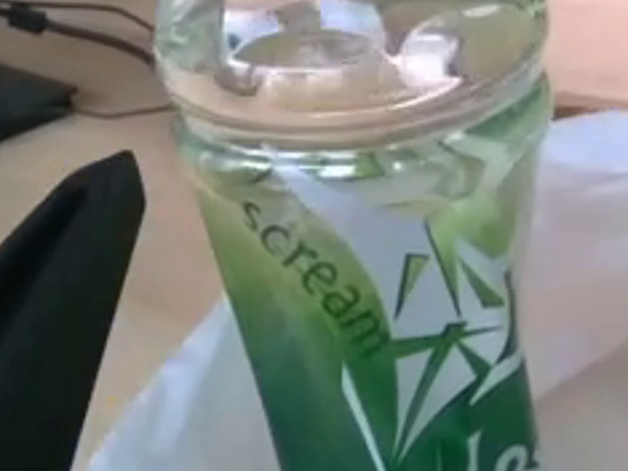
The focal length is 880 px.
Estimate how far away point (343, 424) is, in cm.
14.4
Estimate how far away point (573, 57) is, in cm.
50.9
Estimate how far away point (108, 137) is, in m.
0.548
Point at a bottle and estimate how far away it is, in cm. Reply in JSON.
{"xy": [354, 1], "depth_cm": 11.6}
